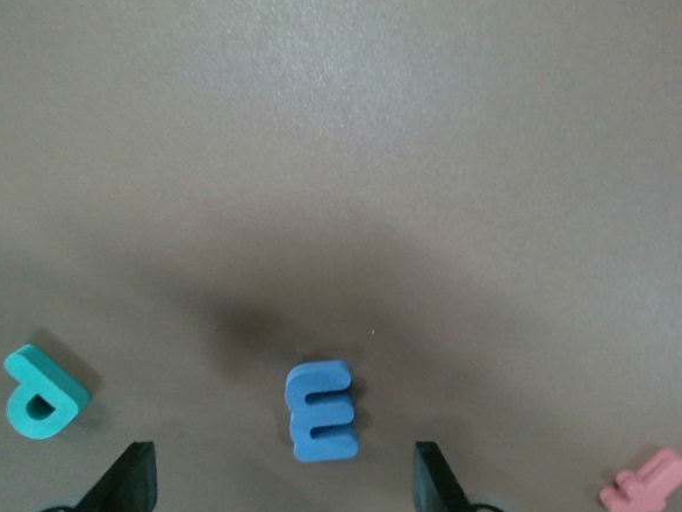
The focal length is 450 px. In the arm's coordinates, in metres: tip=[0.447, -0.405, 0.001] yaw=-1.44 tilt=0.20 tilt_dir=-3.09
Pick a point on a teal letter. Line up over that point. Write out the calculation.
Teal letter: pixel (42, 393)
Going straight down, the gripper lands at: (287, 435)
Gap right in the picture ≈ -0.089 m
Gap up in the picture ≈ 0.023 m
Picture right, in the arm's axes = (cos(yaw), sin(yaw)) = (cos(-1.44), sin(-1.44)) = (0.130, -0.991)
Picture up, in the arm's axes = (-sin(yaw), cos(yaw)) = (0.991, 0.130)
Move = gap right × picture right + gap up × picture up = -0.089 × (0.130, -0.991) + 0.023 × (0.991, 0.130) = (0.011, 0.091) m
New position = tip + move = (0.447, -0.405) + (0.011, 0.091) = (0.458, -0.314) m
Length of the move = √(0.011² + 0.091²) = 0.092 m
Already lined up (within 0.02 m)? 0.092 ≥ 0.02, so no
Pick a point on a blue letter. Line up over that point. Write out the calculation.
Blue letter: pixel (320, 410)
Going straight down, the gripper lands at: (287, 435)
Gap right in the picture ≈ 0.012 m
Gap up in the picture ≈ 0.014 m
Picture right, in the arm's axes = (cos(yaw), sin(yaw)) = (cos(-1.44), sin(-1.44)) = (0.130, -0.991)
Picture up, in the arm's axes = (-sin(yaw), cos(yaw)) = (0.991, 0.130)
Move = gap right × picture right + gap up × picture up = 0.012 × (0.130, -0.991) + 0.014 × (0.991, 0.130) = (0.015, -0.010) m
New position = tip + move = (0.447, -0.405) + (0.015, -0.010) = (0.462, -0.415) m
Length of the move = √(0.015² + (-0.010)²) = 0.018 m
Already lined up (within 0.02 m)? 0.018 < 0.02, so yes
